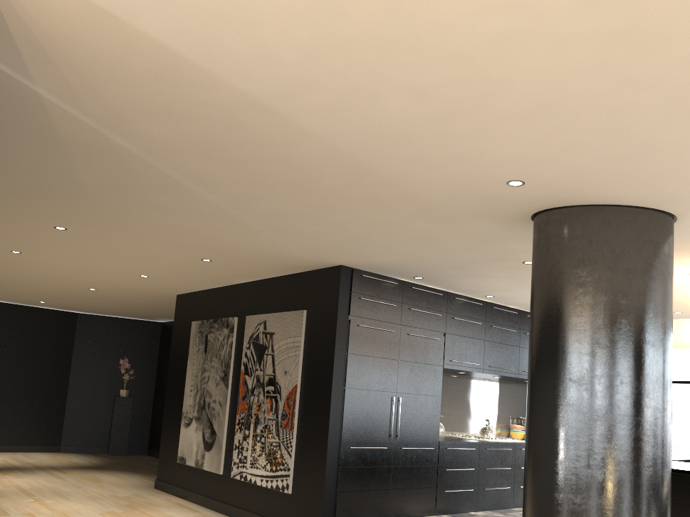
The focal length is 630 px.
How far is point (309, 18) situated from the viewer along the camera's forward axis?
2.31 metres

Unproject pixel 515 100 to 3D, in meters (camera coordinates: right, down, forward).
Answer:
(0.73, -0.67, 2.76)

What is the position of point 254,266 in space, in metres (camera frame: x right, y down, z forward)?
(-0.95, 0.09, 6.66)

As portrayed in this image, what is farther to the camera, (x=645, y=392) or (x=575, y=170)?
(x=645, y=392)

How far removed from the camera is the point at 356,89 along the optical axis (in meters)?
2.78

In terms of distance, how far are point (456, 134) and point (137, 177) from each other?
83.9 inches

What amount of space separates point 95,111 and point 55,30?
0.71 m

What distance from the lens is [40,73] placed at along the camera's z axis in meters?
2.87

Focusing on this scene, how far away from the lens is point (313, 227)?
16.3 ft

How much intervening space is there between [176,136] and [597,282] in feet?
8.54

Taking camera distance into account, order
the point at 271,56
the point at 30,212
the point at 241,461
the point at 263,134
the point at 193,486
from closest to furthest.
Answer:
the point at 271,56 < the point at 263,134 < the point at 30,212 < the point at 241,461 < the point at 193,486

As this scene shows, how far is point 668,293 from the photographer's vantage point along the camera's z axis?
391cm

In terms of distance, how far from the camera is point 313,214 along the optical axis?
4640 mm

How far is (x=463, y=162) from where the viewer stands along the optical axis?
3469 mm

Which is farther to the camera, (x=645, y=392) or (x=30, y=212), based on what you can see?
(x=30, y=212)

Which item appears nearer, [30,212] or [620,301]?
[620,301]

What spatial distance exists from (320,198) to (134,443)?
32.8 feet

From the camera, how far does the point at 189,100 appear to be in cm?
301

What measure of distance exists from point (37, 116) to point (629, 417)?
3.69 metres

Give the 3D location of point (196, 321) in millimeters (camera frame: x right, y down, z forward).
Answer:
(-1986, 847, 8367)

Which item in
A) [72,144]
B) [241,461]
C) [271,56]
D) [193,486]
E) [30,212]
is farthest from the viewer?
[193,486]

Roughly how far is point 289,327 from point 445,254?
202cm

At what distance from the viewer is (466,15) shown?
7.28ft
